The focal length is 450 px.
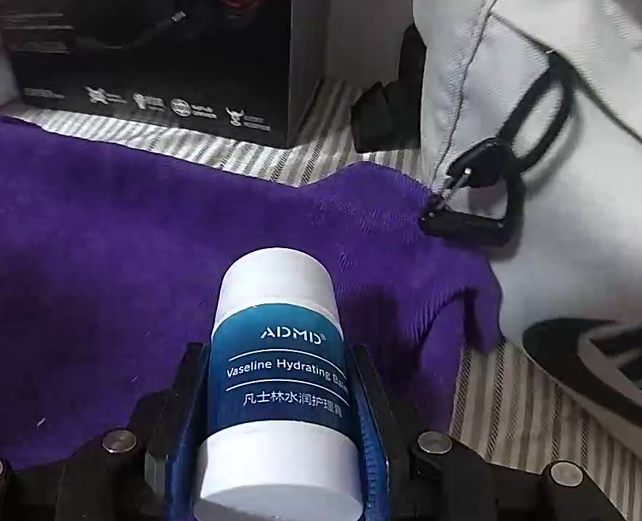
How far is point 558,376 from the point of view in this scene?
157 mm

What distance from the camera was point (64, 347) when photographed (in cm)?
16.1

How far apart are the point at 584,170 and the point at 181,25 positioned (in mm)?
195

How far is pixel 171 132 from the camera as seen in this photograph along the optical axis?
0.836 ft

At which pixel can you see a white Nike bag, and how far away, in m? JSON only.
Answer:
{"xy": [632, 128], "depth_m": 0.101}

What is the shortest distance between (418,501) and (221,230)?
14.3 centimetres

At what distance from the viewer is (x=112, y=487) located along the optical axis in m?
0.063

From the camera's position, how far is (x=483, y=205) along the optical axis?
0.137 metres

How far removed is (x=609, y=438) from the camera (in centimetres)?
16.1

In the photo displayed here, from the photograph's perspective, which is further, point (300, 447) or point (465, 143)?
point (465, 143)

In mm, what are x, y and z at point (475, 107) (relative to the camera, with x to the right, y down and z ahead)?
(50, -47, 129)

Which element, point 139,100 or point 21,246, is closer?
point 21,246

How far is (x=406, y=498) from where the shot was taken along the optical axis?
7.1 centimetres

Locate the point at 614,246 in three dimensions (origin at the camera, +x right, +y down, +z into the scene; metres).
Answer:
(0.087, -0.003, 0.110)

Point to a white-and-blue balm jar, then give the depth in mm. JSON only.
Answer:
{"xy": [279, 396], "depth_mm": 90}

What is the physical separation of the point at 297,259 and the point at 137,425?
6.6 centimetres

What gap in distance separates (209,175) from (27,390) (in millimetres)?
119

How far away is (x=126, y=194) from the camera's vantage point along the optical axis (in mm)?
192

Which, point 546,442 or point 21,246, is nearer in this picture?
point 546,442
